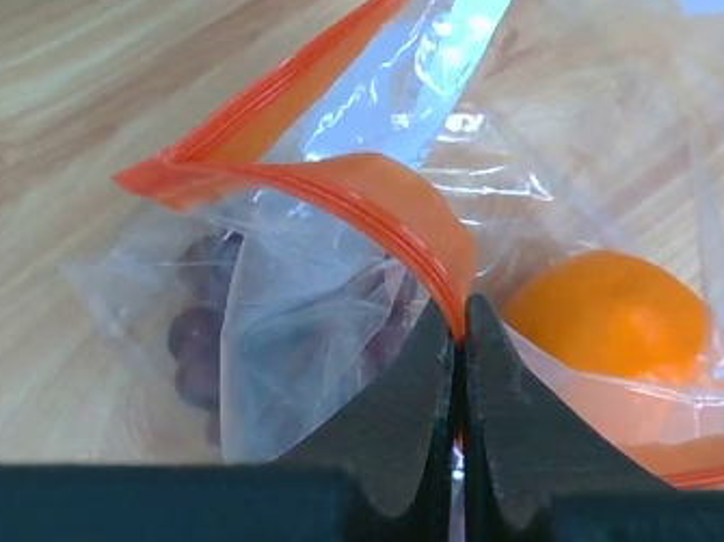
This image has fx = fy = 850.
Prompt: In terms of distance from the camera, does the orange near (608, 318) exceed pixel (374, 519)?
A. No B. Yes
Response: B

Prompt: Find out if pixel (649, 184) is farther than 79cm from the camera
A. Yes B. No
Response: B

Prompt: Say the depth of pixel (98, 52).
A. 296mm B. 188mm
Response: A

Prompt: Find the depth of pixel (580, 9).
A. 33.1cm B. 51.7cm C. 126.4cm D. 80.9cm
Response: A

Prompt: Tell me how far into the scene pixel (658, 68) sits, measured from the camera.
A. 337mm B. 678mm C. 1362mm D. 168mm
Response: A

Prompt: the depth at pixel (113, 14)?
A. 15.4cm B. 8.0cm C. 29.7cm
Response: C

